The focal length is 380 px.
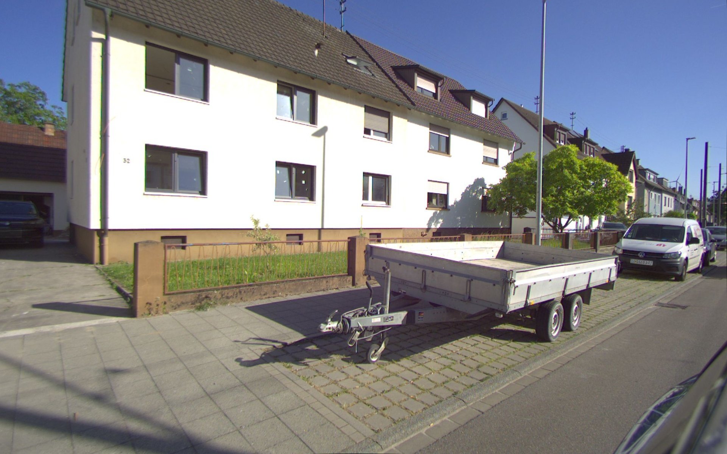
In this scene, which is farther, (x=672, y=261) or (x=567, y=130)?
(x=567, y=130)

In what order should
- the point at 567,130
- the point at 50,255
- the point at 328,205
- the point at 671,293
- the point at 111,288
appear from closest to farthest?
the point at 111,288
the point at 671,293
the point at 50,255
the point at 328,205
the point at 567,130

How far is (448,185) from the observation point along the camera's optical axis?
19.5m

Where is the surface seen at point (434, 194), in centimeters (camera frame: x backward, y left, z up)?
(-1948, -394, 140)

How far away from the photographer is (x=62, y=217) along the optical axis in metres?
19.3

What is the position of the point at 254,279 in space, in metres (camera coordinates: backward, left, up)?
(-7.35, 2.04, -1.06)

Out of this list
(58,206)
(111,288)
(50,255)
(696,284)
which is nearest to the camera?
(111,288)

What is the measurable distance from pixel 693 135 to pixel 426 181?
94.9ft

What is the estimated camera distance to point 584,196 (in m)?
18.2

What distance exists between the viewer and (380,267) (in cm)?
509

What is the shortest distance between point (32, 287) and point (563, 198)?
63.4 feet

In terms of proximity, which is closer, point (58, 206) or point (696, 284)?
point (696, 284)

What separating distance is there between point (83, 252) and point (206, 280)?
7343mm

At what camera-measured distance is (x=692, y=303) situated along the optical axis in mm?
7463

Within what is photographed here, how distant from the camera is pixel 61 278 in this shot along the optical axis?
7490 millimetres

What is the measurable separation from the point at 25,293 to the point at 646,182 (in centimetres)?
6074

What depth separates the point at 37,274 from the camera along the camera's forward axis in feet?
25.6

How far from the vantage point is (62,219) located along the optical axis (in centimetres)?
1932

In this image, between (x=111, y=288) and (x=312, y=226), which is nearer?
(x=111, y=288)

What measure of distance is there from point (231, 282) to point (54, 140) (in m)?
20.9

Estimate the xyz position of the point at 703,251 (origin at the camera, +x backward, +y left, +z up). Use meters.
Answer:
(-11.90, -10.91, -0.89)

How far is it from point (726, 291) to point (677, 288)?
0.94 metres

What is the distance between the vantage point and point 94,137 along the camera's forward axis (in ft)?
31.1
